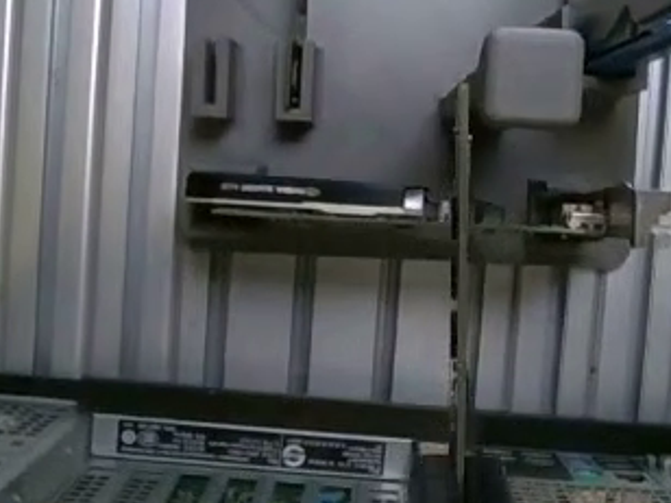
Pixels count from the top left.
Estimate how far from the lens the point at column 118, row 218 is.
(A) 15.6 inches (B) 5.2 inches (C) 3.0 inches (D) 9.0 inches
(A)
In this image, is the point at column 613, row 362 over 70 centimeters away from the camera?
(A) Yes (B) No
(B)
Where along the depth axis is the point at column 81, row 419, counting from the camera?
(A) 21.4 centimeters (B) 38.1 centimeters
(B)
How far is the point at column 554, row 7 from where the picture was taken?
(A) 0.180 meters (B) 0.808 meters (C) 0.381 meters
(C)
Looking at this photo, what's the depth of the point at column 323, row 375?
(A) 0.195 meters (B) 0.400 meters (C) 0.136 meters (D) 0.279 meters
(B)
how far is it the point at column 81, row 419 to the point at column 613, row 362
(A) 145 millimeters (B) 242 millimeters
(B)
